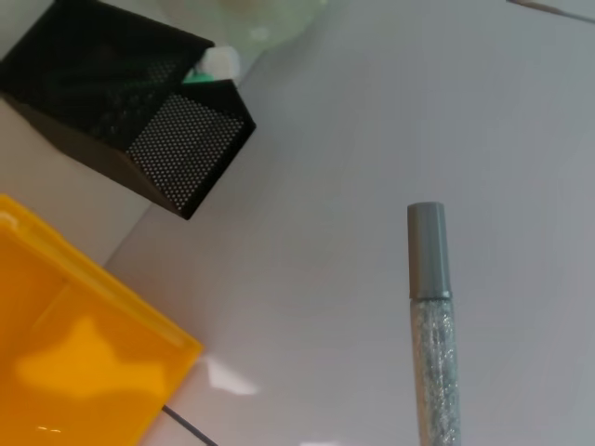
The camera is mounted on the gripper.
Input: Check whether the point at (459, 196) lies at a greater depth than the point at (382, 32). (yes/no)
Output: No.
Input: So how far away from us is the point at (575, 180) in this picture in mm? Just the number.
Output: 376
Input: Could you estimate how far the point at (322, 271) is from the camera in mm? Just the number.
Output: 391
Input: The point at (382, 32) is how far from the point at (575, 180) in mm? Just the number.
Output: 199
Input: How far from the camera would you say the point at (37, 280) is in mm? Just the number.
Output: 385
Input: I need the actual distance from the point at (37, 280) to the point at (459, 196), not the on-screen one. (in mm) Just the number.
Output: 294
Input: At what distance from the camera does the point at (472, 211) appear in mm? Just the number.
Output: 383
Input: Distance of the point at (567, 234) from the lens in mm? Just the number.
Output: 361
